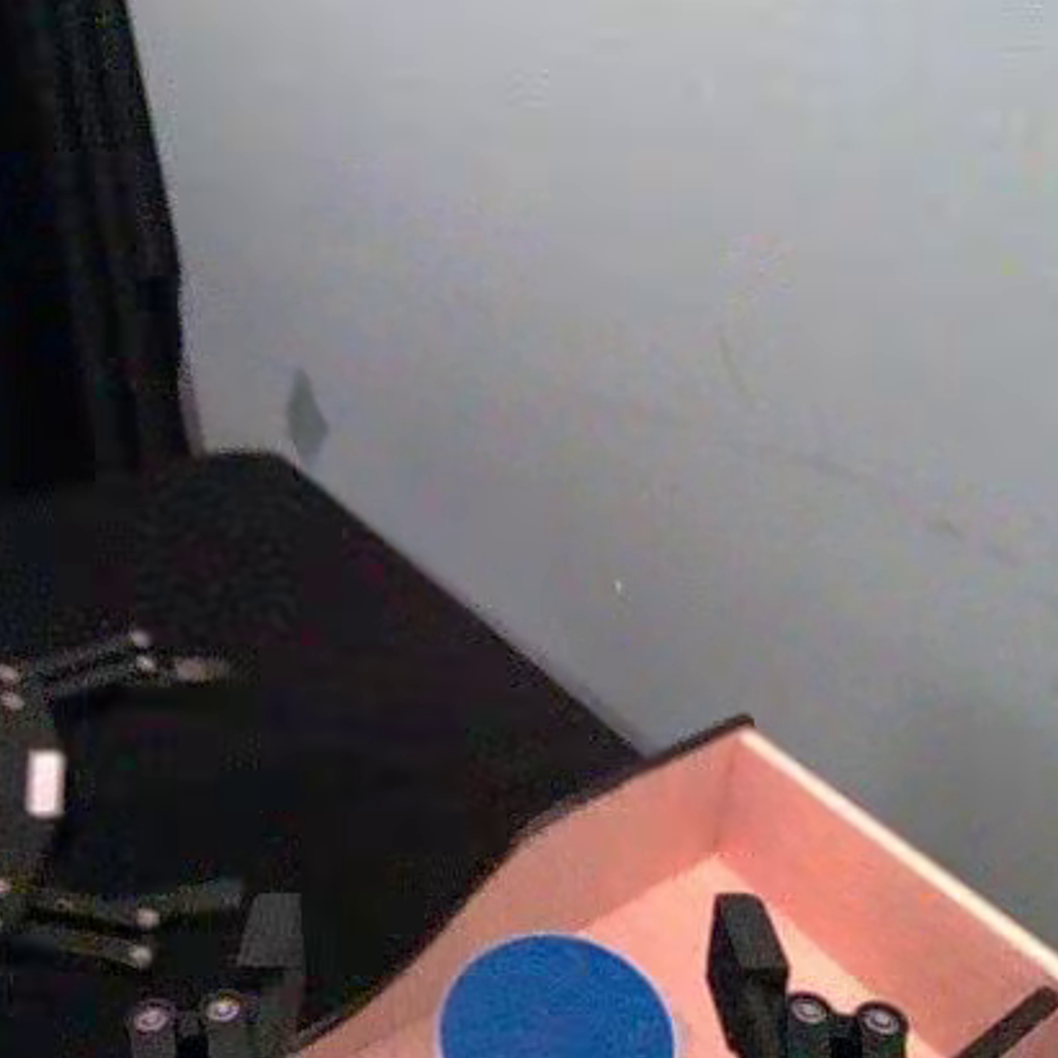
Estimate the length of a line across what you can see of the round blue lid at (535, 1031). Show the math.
Real size ≈ 5.1 cm
Endpoints: (441, 1029), (672, 1035)
Size in the image = sqrt((672 - 441)^2 + (1035 - 1029)^2) = 231 px
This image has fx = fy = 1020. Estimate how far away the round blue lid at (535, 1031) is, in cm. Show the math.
Distance from the camera = focal length * real size / size in the image = 1020 * 5.1 / 231 = 22.5 cm
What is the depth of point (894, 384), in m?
0.333
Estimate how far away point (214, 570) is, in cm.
65.1
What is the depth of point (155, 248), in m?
0.849
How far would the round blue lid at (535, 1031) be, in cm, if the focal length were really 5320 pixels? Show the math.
Distance from the camera = focal length * real size / size in the image = 5320 * 5.1 / 231 = 117.5 cm
